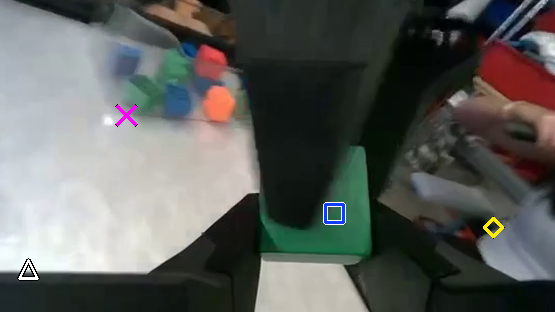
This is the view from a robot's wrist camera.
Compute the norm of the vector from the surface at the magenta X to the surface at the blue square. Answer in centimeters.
31.7 cm
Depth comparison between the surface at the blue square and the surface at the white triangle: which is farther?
the surface at the white triangle
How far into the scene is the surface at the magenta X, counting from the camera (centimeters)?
34.3 cm
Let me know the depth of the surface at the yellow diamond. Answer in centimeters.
90.8 cm
